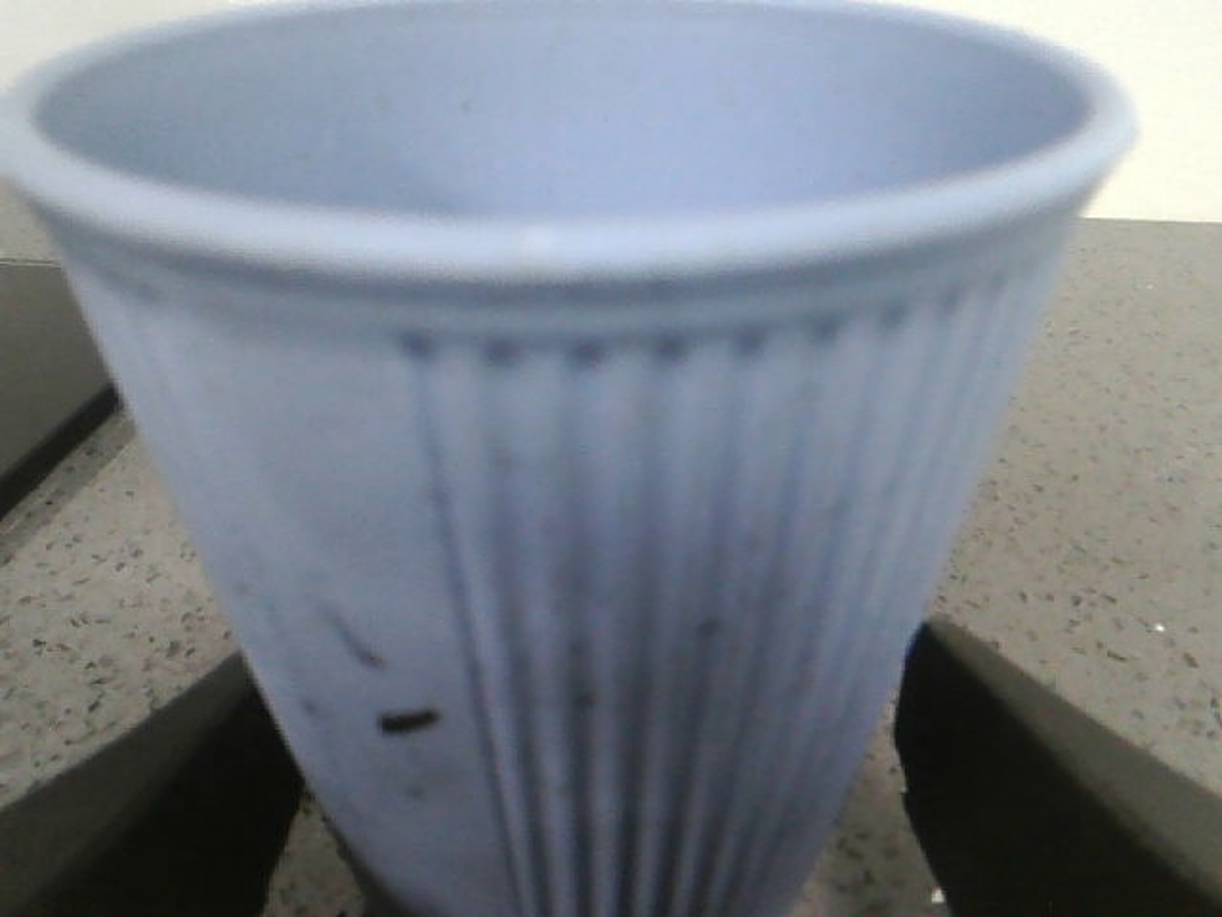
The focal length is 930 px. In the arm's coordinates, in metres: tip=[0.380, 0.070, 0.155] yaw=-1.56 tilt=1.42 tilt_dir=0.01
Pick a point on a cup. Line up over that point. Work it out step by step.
Cup: pixel (575, 440)
Where the gripper would land: (634, 867)
Gap right in the picture ≈ 0.000 m
Gap up in the picture ≈ -0.039 m, ignoring height (the point only appears above the landing spot because of the viewpoint)
Picture right, in the arm's axes = (cos(yaw), sin(yaw)) = (cos(-1.56), sin(-1.56)) = (0.011, -1.000)
Picture up, in the arm's axes = (-sin(yaw), cos(yaw)) = (1.000, 0.011)
Move = gap right * picture right + gap up * picture up = 0.000 * (0.011, -1.000) + (-0.039) * (1.000, 0.011) = (-0.039, 0.000) m
Target = tip + move = (0.380, 0.070) + (-0.039, 0.000) = (0.341, 0.070) m
Length of the move = sqrt((-0.039)^2 + 0.000^2) = 0.039 m
Lined up already (within 0.02 m)? 0.039 >= 0.02, so no
